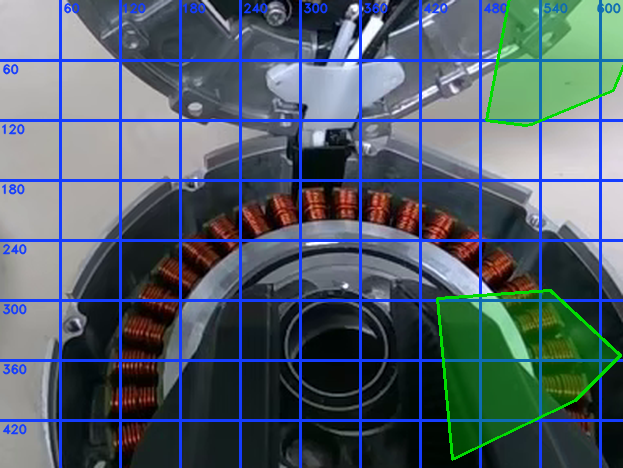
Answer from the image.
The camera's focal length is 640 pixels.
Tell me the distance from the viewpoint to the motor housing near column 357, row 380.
9.6cm
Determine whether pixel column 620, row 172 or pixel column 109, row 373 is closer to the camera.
pixel column 109, row 373
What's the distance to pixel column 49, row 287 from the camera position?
13.2cm
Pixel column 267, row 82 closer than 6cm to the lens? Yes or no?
no
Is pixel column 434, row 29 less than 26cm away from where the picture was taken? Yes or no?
yes
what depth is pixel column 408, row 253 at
11.4cm
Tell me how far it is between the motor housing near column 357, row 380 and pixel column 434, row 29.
6.0cm
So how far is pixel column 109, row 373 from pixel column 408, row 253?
5.4cm
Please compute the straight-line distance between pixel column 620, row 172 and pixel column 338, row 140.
7.7cm
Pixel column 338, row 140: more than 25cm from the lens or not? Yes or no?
no
